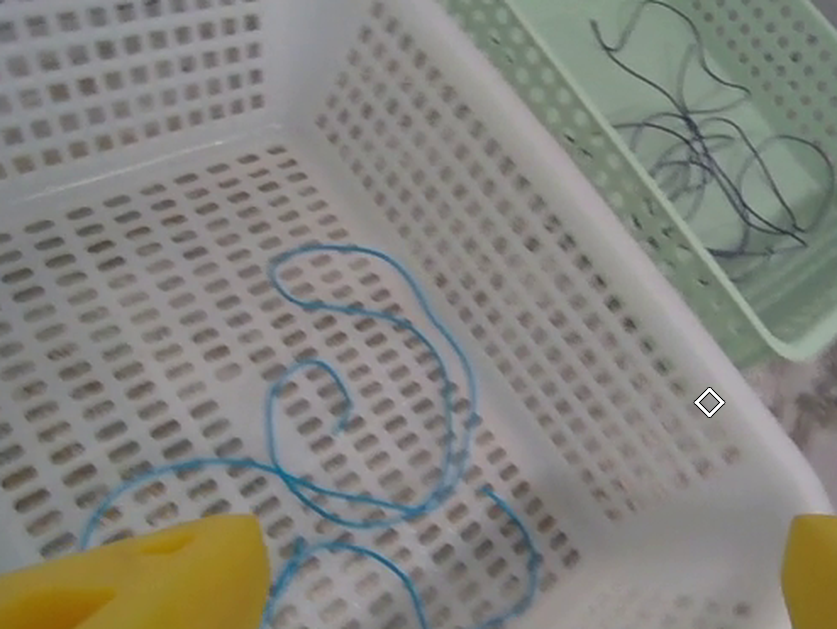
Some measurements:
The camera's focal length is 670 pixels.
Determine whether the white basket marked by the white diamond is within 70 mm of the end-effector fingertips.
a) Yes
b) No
b)
